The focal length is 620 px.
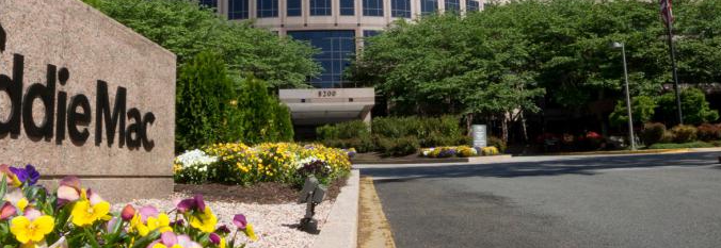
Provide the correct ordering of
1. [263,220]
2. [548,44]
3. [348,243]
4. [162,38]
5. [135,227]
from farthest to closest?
[548,44]
[162,38]
[263,220]
[348,243]
[135,227]

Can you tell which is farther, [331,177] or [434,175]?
[434,175]

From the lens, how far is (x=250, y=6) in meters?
50.2

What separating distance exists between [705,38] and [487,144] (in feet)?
61.2

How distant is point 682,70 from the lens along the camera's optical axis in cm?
3962

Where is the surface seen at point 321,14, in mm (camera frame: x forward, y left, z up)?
(50604, 3241, 9133)

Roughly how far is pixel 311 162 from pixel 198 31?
27.1 m

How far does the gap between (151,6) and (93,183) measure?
1246 inches

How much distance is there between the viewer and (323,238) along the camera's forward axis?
4938 millimetres

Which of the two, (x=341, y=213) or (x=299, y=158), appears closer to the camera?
(x=341, y=213)

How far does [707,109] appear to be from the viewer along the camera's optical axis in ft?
122

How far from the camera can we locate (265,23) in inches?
1960

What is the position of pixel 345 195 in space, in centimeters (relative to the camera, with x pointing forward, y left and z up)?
(887, 22, -101)

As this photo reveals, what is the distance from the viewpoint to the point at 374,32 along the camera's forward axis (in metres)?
51.0

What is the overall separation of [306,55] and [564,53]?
61.8 feet

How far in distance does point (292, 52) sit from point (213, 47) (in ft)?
30.1

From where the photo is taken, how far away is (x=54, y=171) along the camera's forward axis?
19.1 ft

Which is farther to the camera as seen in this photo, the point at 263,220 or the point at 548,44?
the point at 548,44

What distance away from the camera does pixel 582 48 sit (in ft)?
130

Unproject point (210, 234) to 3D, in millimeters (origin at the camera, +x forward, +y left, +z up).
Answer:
(1836, 443, -326)

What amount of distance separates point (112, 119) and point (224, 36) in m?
30.6

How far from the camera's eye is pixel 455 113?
42063 millimetres

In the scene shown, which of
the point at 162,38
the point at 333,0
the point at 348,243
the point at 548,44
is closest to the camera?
the point at 348,243
